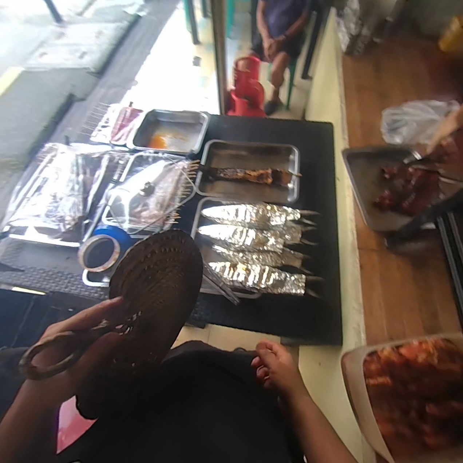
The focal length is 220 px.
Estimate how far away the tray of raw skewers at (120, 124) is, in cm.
116.1
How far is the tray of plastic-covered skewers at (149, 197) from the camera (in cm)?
90.3
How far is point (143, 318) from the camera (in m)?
0.409
